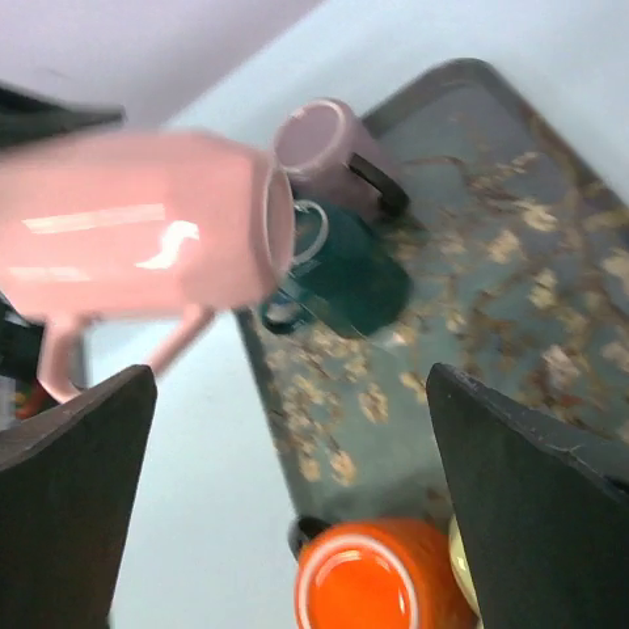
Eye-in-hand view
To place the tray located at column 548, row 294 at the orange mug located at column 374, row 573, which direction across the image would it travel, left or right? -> left
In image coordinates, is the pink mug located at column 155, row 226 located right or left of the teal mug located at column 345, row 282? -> left
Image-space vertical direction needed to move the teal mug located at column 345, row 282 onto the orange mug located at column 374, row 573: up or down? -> down
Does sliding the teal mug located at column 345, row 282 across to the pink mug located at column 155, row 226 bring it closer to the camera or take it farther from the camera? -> closer
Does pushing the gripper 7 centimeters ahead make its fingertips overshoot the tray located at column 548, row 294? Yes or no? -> no
